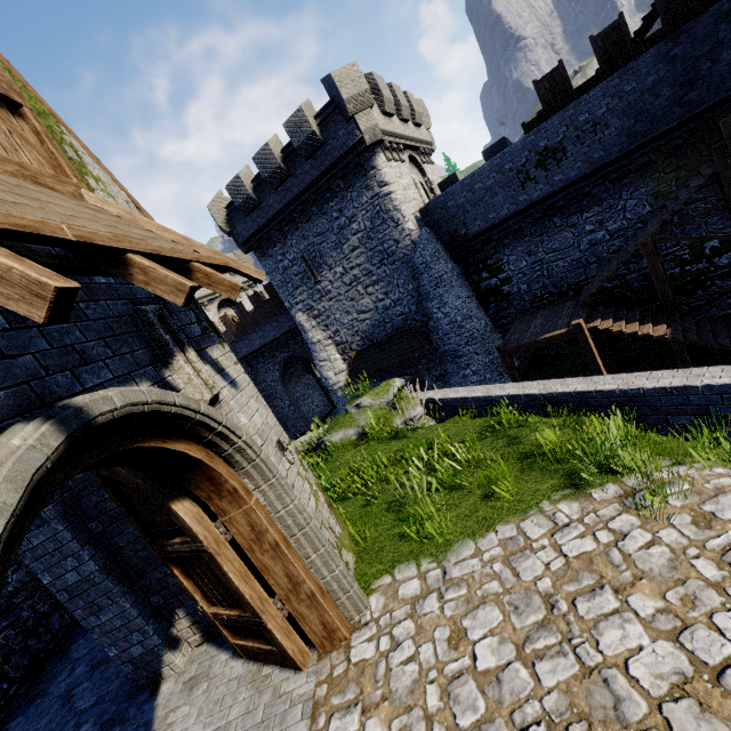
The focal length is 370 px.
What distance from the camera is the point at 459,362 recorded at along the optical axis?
1939cm

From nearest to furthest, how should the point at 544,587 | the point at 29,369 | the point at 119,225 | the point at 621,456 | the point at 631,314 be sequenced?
the point at 29,369 → the point at 119,225 → the point at 544,587 → the point at 621,456 → the point at 631,314

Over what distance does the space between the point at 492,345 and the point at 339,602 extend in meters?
16.2

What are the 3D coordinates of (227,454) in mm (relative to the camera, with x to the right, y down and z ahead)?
(-1521, 978, 4039)

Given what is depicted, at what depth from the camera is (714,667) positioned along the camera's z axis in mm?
2693

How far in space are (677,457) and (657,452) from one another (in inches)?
9.4

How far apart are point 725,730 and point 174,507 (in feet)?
15.7

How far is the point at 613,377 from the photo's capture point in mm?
6711

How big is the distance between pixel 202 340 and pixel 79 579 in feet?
12.9

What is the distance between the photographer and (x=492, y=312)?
20.1 metres

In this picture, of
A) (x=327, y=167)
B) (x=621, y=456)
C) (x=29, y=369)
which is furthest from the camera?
(x=327, y=167)

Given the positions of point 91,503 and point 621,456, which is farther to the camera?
point 91,503

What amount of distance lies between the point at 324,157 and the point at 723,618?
65.4 ft

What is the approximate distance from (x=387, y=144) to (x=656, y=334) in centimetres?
1408

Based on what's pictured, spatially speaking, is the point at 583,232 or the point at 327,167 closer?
the point at 583,232

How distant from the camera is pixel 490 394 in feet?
28.6

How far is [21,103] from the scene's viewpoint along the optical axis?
3.90 meters

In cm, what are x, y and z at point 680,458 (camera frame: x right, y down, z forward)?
(402, 119, 467)

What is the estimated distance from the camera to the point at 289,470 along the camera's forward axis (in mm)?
5285

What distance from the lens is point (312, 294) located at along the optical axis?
72.9ft

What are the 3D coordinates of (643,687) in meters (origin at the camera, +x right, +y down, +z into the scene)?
(2.13, 2.46, 2.80)

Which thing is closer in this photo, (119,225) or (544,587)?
(119,225)

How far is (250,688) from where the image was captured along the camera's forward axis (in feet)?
15.3
